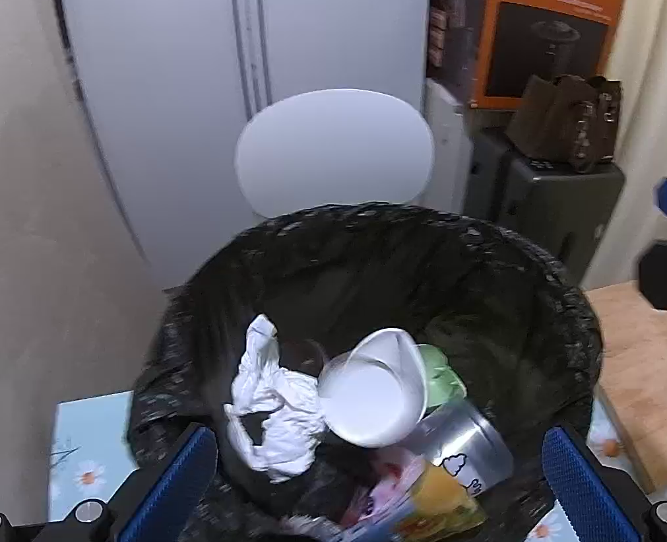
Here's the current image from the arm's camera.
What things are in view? Lined bin, crumpled tissue, cups, colourful wrapper, chair, handbag, boxes
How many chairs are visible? One chair
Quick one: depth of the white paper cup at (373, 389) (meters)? 0.235 m
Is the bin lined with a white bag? No, the bin is lined with a black bag.
